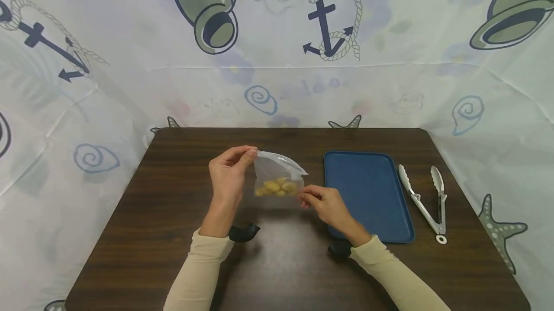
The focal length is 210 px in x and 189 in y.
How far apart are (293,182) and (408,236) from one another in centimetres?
34.7

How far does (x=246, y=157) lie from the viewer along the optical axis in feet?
1.28

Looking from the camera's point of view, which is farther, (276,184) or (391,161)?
(391,161)

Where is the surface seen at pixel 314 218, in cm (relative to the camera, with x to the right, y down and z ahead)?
(8.3, 18.9, 56.9)

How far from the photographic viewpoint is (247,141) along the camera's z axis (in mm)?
831

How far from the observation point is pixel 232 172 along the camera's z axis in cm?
37.0

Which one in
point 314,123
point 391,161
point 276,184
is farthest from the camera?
point 314,123

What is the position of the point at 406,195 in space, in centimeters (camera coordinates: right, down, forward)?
(35.5, 12.7, 59.8)

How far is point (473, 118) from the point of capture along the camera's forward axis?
58.9 cm

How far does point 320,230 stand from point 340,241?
5.9cm

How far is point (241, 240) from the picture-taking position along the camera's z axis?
1.327 feet

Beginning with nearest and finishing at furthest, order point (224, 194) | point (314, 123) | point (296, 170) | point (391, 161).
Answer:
point (224, 194) < point (296, 170) < point (391, 161) < point (314, 123)

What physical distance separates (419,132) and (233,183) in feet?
2.42

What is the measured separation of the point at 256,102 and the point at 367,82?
35.0 centimetres

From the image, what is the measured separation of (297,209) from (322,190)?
160mm

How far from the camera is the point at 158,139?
77.2 centimetres

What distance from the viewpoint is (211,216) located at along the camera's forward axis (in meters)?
0.36

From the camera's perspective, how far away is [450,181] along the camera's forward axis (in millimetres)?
638

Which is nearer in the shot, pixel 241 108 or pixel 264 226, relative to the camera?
pixel 264 226

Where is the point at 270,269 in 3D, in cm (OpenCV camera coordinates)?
(-3.1, 29.8, 49.2)

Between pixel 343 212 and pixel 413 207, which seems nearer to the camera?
pixel 343 212

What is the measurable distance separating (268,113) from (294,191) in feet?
1.22

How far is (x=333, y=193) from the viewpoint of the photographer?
1.486 feet
